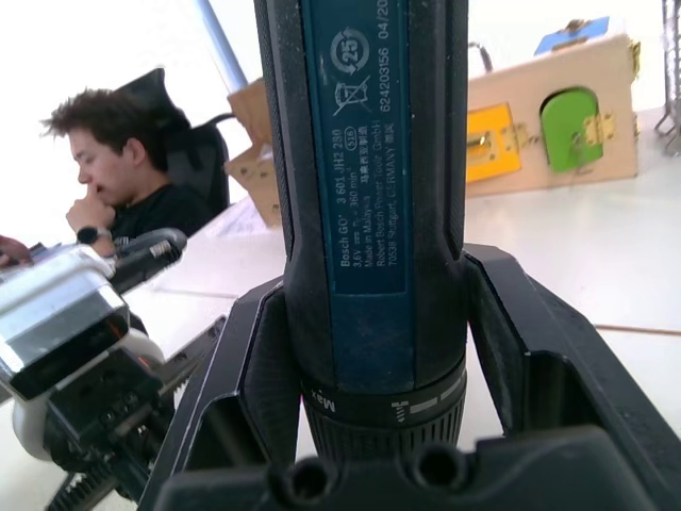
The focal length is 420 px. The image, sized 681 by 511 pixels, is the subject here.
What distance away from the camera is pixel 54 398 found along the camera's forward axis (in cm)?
14.0

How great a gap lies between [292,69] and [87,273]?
0.091m

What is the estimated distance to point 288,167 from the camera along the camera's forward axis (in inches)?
2.73

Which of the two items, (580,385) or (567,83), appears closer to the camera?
(580,385)

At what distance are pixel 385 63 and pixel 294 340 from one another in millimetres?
53

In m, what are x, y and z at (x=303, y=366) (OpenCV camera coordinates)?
(-0.007, 0.023, 0.084)

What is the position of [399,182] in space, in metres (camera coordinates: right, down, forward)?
(0.009, -0.011, 0.065)

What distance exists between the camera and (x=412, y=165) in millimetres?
64

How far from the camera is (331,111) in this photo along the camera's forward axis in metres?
0.063

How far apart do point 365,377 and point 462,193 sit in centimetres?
3.8

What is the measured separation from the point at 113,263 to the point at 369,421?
107 millimetres

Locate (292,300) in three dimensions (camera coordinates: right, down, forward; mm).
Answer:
(-9, 9, 80)

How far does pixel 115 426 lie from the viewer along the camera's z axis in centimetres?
14.0

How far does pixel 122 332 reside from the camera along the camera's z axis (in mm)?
125

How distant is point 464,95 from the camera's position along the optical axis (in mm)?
67

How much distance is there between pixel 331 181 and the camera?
0.217 ft

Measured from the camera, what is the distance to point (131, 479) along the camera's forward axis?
5.57 inches

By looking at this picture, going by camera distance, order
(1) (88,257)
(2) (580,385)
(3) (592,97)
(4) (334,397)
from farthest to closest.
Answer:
(3) (592,97), (1) (88,257), (4) (334,397), (2) (580,385)

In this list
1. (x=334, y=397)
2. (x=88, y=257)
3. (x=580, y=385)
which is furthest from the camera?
(x=88, y=257)

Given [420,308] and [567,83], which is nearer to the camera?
[420,308]

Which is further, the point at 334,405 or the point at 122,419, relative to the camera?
the point at 122,419

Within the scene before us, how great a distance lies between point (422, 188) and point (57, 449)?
6.77 inches

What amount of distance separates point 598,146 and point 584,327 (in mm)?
356
